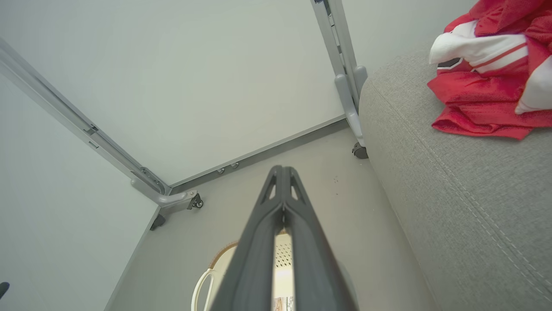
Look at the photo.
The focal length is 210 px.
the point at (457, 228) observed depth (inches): 8.3
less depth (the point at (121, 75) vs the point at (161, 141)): point at (121, 75)
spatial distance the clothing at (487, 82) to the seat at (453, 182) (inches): 4.4
